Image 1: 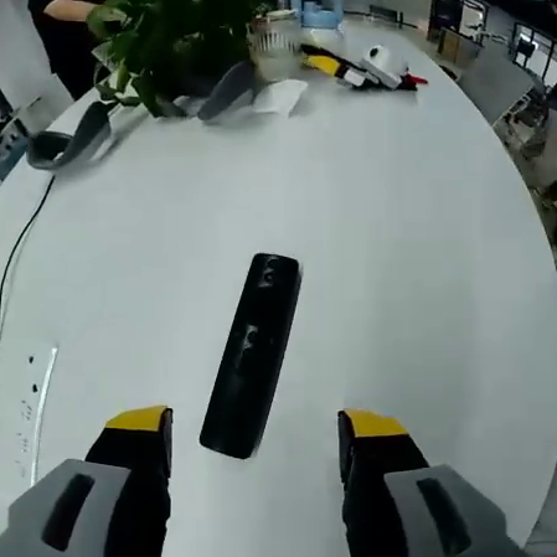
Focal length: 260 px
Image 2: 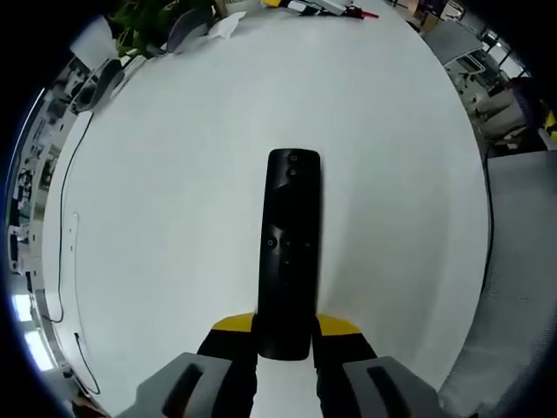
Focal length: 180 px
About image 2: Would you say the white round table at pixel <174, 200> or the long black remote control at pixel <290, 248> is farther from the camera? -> Looks like the white round table.
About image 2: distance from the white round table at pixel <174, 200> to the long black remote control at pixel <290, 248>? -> It's about 4.4 inches.
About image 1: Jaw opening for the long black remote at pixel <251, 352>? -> Around 1.6 inches across.
